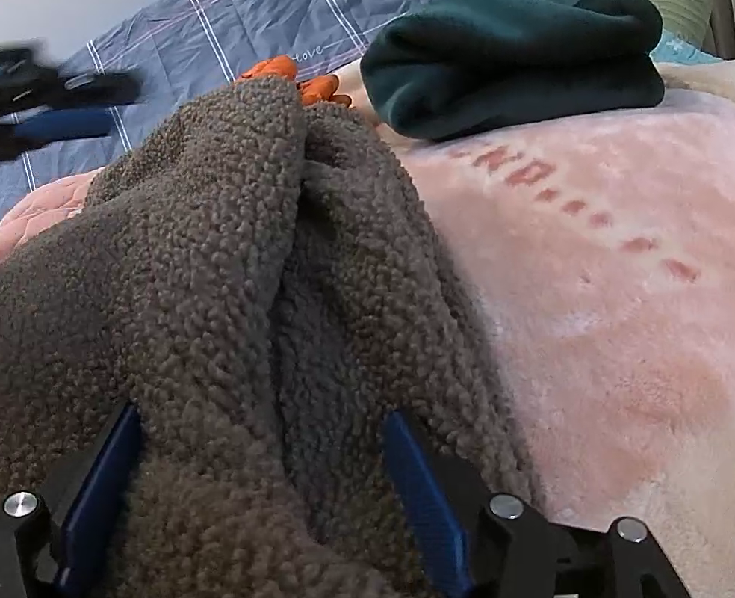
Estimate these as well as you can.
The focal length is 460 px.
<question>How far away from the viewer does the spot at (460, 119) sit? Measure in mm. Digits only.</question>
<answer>312</answer>
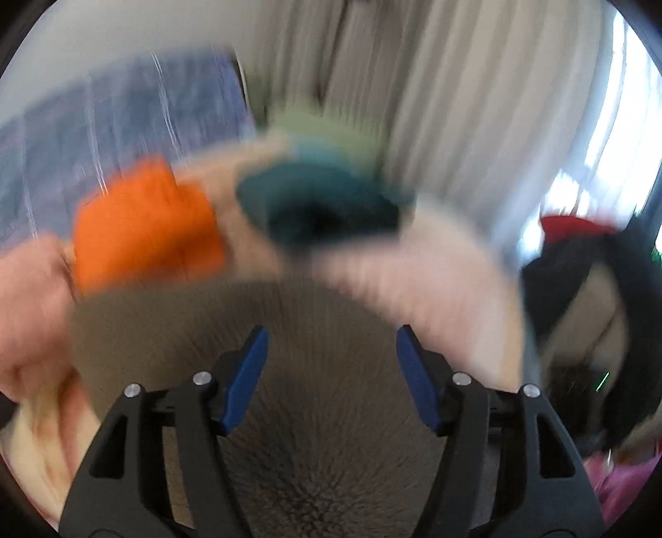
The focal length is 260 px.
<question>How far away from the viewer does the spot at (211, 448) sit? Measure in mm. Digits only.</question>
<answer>44</answer>
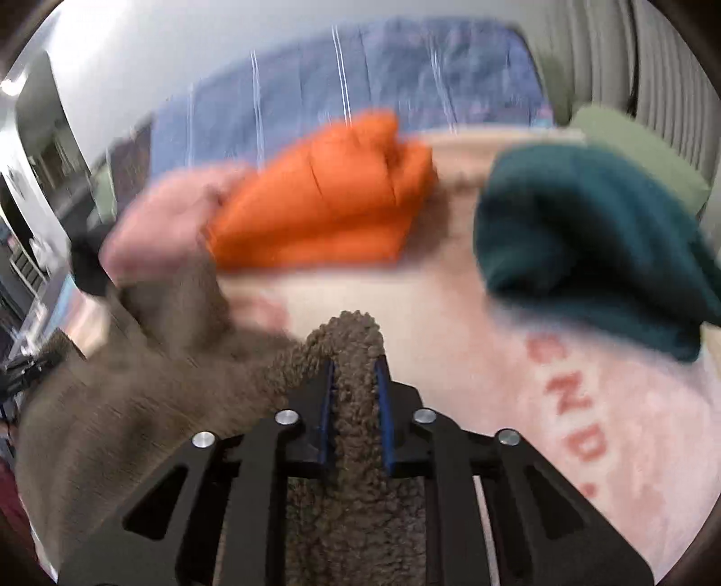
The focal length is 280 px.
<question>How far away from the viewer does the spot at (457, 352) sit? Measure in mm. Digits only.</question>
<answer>165</answer>
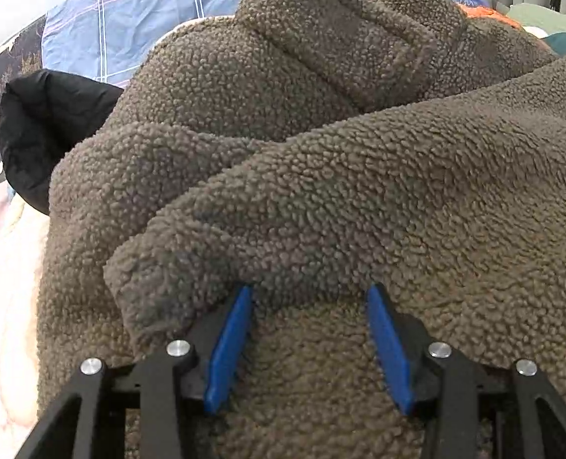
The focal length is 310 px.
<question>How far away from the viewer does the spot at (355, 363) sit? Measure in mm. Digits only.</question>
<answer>97</answer>
